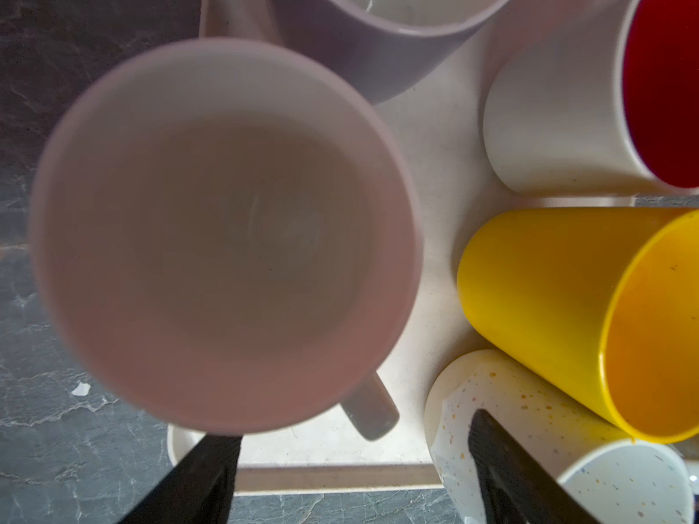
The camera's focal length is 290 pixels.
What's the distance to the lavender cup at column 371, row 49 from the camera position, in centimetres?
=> About 9.0cm from the camera.
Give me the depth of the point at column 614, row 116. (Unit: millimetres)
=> Roughly 102mm.
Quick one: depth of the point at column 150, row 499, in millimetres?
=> The depth is 64mm.
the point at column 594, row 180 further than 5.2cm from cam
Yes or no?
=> yes
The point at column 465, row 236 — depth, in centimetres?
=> It's about 18.3cm away.
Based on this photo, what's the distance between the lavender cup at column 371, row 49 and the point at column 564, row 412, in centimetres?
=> About 15.2cm.
